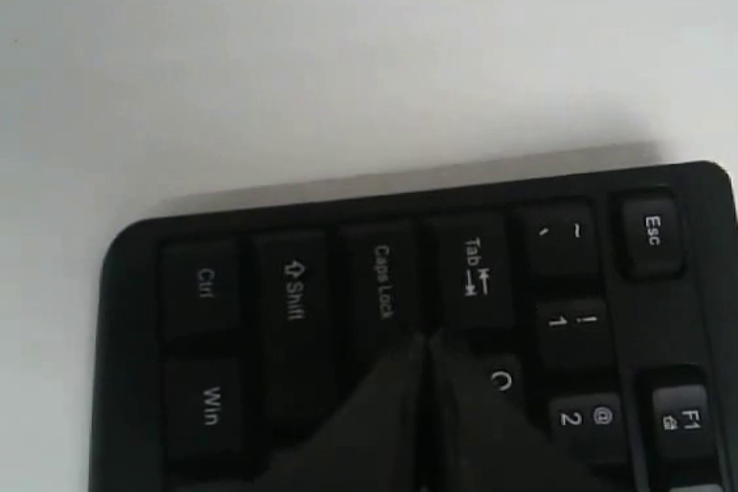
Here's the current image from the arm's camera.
In the gripper's own frame, where vertically is the Tab key seen at <472, 272> compared with the gripper's line of pointing in mm? Digits only. Use signs: + is up. -> 18
In the left-right direction, how far is the Tab key seen at <472, 272> from the fingers in mm? Digits only. Count right as positive. -> 10
What's the approach distance from the fingertips to the Tab key seen at <472, 272> in mm? Digits only. -> 22
